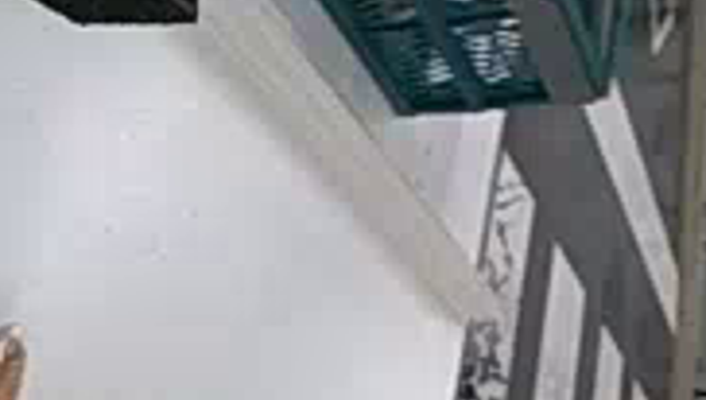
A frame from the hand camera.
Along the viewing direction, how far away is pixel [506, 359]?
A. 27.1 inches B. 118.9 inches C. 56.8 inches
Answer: B
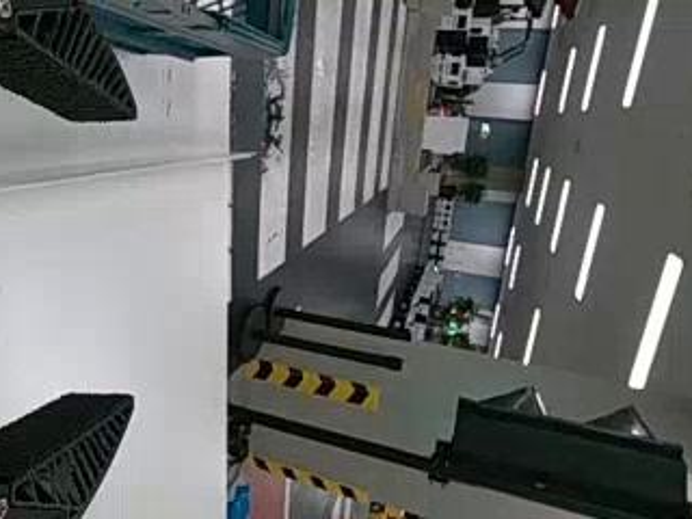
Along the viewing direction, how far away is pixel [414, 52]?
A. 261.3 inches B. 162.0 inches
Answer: A
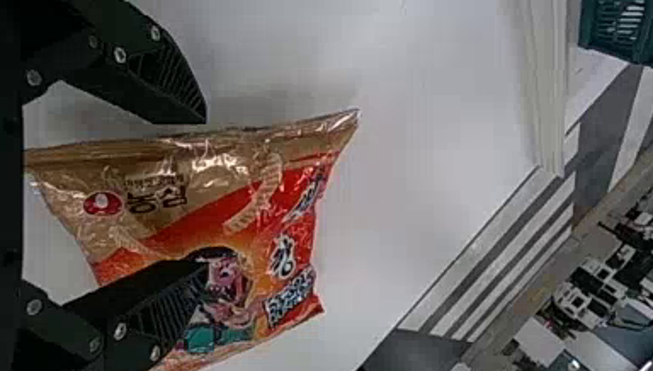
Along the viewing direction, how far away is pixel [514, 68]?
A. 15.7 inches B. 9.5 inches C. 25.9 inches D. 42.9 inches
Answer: A
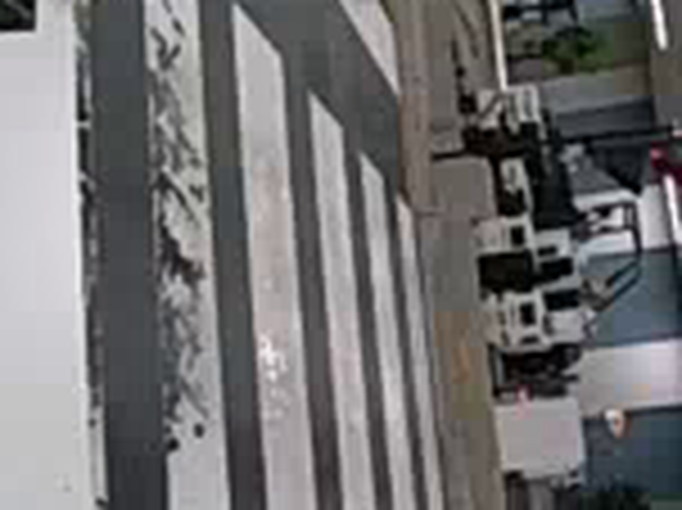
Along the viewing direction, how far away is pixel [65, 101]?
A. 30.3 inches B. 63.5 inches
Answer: A
